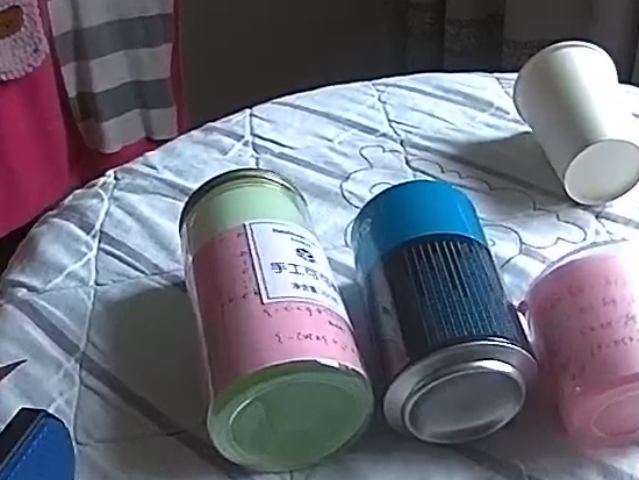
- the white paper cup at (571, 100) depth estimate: 41.5 centimeters
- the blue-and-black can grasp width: 5.7 centimeters
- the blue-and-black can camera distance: 26.6 centimeters
